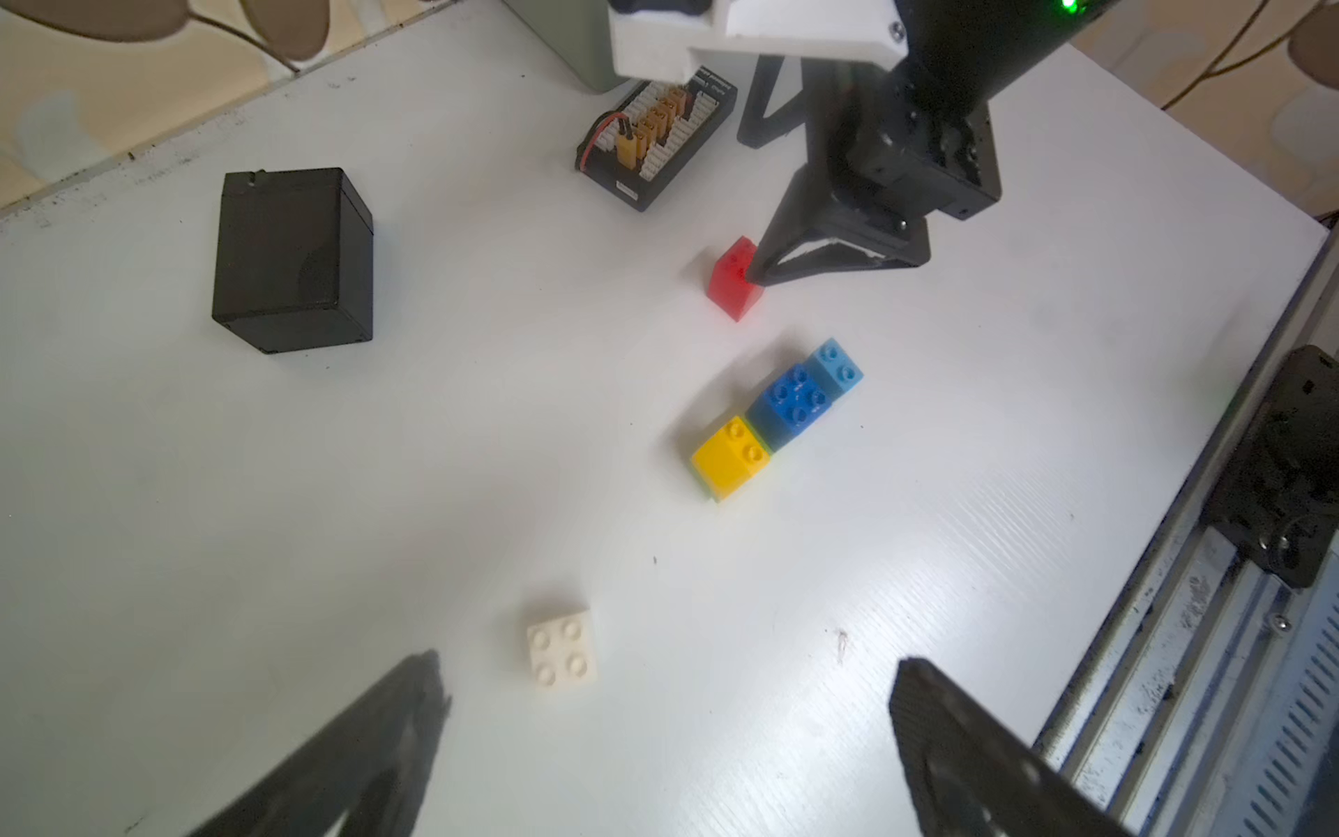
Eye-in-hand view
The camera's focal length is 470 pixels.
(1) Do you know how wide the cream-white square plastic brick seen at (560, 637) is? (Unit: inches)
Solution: 1.2 inches
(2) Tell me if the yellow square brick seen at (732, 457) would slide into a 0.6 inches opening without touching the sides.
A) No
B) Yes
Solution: A
